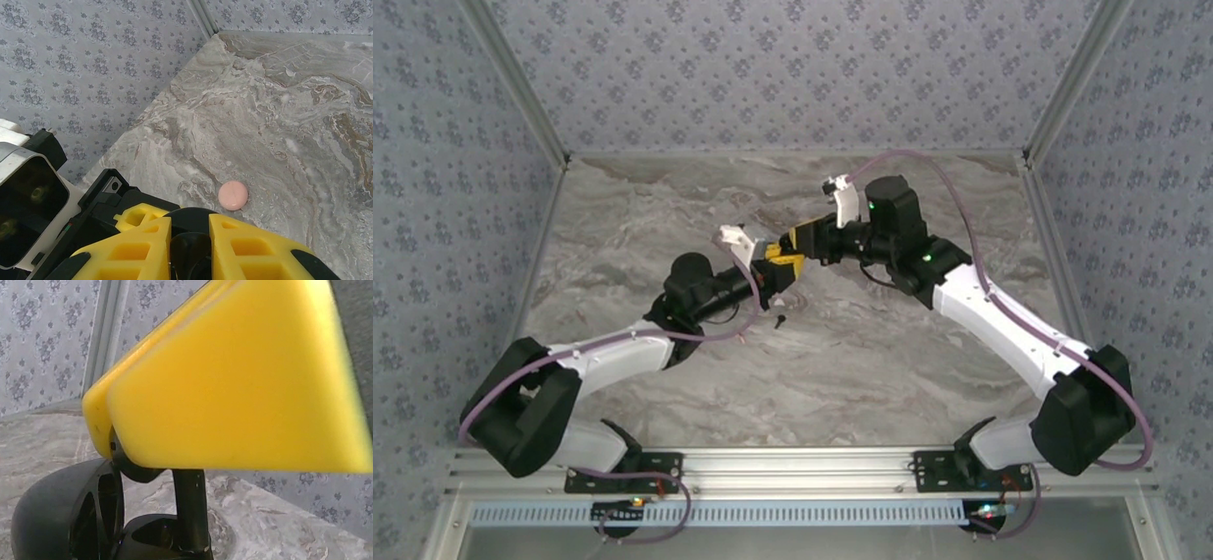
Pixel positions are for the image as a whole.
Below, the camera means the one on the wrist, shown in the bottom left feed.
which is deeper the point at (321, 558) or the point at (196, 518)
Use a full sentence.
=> For the point at (321, 558) versus the point at (196, 518), the deeper object is the point at (321, 558).
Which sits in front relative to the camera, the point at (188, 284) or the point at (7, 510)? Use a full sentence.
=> Of the point at (188, 284) and the point at (7, 510), the one in front from the camera's view is the point at (7, 510).
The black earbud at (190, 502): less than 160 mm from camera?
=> yes
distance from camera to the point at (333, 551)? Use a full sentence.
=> From the viewpoint of this photo, the point at (333, 551) is 546 mm away.
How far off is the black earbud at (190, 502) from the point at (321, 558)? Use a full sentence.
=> The vector from the point at (321, 558) to the black earbud at (190, 502) has a length of 510 mm.
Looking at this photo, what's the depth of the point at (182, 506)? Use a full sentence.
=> The image puts the point at (182, 506) at a depth of 79 mm.
